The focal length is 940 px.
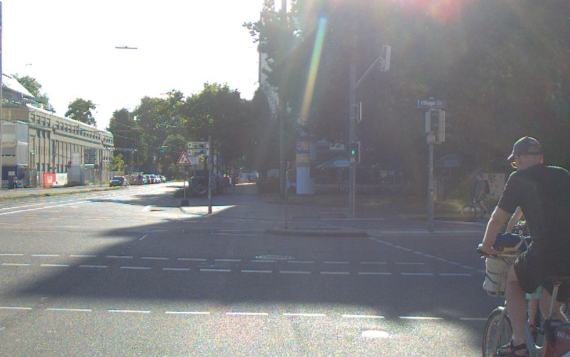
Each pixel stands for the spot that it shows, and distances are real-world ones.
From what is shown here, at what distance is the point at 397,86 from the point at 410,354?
3576 centimetres

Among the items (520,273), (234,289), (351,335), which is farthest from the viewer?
(234,289)

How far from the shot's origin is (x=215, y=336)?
9.49 metres

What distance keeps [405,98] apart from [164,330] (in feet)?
114

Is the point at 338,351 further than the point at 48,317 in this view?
No

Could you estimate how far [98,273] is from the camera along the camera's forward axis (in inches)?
594

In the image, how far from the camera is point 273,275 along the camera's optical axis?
50.2 feet

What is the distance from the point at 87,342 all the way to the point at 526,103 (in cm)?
3570

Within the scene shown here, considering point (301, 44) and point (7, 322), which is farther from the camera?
point (301, 44)

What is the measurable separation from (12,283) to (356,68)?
31890 mm

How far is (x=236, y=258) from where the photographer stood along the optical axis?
18.2 meters

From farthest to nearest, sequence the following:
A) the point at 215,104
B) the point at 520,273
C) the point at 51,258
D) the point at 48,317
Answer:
the point at 215,104 → the point at 51,258 → the point at 48,317 → the point at 520,273

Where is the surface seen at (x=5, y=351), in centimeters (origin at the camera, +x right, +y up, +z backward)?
(-251, -148, -843)

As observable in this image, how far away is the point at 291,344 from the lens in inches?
357

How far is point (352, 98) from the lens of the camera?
4059 cm

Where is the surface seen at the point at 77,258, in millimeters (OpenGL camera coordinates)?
(-3880, -1423, -17485)

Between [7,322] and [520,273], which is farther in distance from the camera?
[7,322]

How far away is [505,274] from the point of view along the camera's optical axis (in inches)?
265

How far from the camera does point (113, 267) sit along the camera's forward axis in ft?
52.8

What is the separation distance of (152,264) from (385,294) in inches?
202

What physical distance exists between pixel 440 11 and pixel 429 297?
31976 millimetres

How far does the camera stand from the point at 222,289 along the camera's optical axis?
44.6 ft

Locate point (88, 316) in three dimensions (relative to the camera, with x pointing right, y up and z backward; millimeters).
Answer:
(-2217, -1476, -10563)
